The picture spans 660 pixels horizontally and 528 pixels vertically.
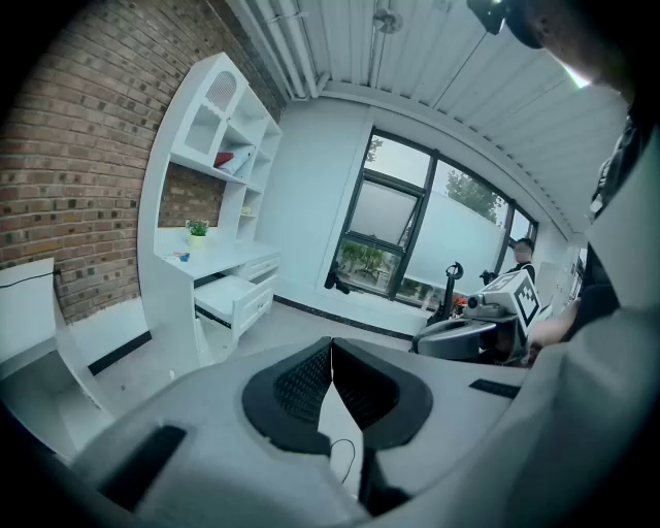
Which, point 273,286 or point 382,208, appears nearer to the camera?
point 273,286

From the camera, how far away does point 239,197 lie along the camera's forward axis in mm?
1158

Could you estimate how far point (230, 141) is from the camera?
95.2 centimetres

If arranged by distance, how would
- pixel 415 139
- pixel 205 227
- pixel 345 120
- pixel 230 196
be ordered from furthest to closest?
pixel 415 139
pixel 345 120
pixel 230 196
pixel 205 227

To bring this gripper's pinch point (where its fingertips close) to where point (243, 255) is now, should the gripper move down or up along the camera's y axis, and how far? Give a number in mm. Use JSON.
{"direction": "up", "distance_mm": 100}

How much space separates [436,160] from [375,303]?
83.30 inches

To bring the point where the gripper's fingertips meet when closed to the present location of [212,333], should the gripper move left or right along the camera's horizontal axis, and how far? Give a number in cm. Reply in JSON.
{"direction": "left", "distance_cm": 67.5}

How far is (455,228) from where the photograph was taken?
1.814 m

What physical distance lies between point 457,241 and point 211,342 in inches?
112.31

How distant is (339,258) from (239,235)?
1.254 metres

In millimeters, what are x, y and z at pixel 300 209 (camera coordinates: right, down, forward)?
(-321, -595, 1712)

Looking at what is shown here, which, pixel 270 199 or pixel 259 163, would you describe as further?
pixel 270 199

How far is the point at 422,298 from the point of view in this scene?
206.1 cm

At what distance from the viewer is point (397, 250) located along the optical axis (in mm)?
1951

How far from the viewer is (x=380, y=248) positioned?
6.463 feet

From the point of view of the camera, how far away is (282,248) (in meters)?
1.808

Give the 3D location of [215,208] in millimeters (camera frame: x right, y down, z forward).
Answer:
(-1052, -493, 1218)

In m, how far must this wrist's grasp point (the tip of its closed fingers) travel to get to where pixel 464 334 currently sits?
0.149

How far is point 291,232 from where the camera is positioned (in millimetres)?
1766

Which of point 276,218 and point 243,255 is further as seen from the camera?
point 276,218

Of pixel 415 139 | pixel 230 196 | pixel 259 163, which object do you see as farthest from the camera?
pixel 415 139

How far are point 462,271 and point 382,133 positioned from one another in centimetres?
199.1

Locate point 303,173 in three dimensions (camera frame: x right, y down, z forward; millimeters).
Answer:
(-286, -1009, 1632)

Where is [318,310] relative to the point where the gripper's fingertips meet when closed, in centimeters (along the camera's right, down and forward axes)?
(-14.2, 56.2, 179.4)

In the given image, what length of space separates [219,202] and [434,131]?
8.546 ft

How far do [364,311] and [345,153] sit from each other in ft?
6.249

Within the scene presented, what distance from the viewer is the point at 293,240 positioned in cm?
178.3
